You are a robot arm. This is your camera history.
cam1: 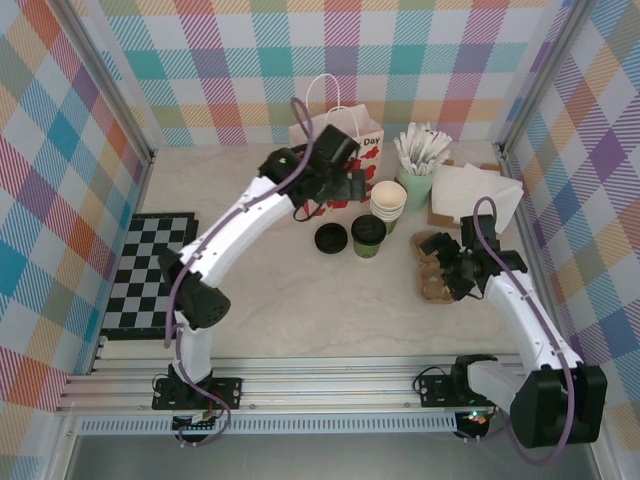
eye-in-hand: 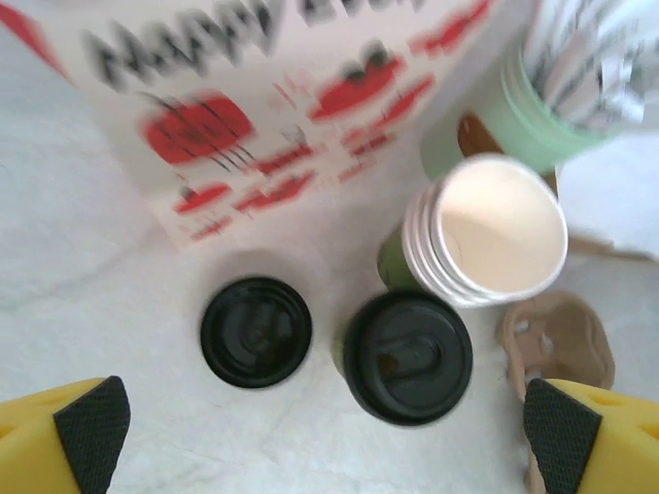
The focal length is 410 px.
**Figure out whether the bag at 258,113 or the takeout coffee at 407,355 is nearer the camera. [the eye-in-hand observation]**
bag

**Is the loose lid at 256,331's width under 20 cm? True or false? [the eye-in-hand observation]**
True.

